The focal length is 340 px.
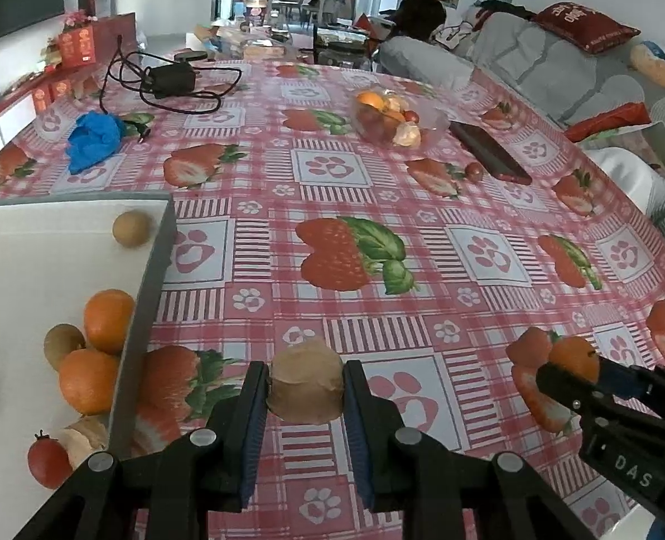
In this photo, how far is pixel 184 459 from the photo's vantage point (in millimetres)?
63

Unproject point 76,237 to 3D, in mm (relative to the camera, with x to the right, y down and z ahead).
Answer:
(-196, -28, 211)

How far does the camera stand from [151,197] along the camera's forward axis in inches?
8.38

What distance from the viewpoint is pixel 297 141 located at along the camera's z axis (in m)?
0.362

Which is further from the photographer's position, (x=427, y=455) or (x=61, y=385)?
(x=61, y=385)

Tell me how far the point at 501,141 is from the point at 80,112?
68.0 cm

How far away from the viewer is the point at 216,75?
1.703ft

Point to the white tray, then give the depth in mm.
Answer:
[153, 295], 180 mm

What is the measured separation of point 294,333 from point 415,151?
1.004ft

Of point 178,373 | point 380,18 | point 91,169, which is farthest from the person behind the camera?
point 380,18

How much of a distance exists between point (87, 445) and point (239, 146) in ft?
1.021

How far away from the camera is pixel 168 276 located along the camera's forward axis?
8.21 inches

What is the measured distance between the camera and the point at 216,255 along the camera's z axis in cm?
22.7

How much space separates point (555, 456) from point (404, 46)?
101.37 inches

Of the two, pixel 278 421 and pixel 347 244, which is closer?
pixel 278 421

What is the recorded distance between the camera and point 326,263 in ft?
0.788

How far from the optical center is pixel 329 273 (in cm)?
23.4

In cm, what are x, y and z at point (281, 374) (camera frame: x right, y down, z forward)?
(-1.6, 3.3, 10.4)
